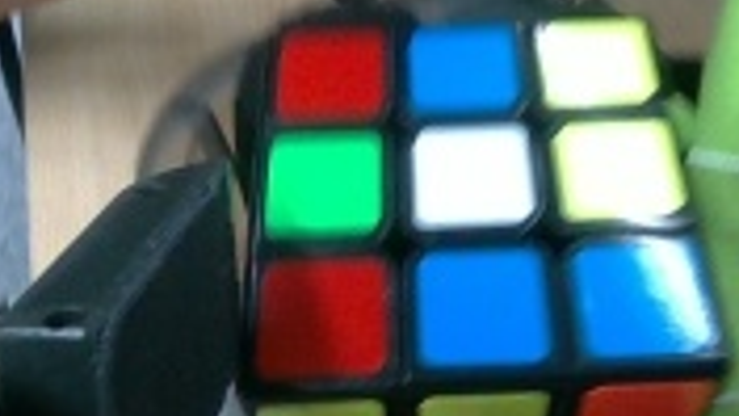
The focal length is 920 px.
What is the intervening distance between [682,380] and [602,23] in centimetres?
6.6

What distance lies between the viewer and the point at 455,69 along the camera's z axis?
0.478 ft

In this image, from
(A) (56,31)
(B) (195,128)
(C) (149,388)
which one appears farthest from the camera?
(A) (56,31)

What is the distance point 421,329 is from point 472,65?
4.9 cm

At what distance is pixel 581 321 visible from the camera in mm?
121

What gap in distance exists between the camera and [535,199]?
133mm

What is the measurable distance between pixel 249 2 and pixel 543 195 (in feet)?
1.015

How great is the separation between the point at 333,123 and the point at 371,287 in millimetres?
27

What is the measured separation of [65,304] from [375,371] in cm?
5.5

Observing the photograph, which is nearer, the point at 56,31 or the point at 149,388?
the point at 149,388

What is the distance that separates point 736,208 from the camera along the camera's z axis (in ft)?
0.490

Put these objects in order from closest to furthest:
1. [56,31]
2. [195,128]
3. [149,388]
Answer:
1. [149,388]
2. [195,128]
3. [56,31]

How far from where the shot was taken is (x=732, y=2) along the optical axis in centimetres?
14.9

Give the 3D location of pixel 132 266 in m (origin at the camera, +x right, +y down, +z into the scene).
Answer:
(-0.019, 0.005, 0.077)

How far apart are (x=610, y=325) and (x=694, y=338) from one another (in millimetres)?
11

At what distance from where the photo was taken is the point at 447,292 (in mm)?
126

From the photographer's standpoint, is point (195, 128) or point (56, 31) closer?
point (195, 128)

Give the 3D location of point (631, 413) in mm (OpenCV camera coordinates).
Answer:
(36, 28, 124)

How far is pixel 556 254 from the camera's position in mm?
128

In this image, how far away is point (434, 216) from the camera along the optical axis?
0.129 m

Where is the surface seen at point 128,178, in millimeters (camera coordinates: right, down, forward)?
(-92, -12, 359)

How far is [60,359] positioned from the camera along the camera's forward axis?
0.068 meters
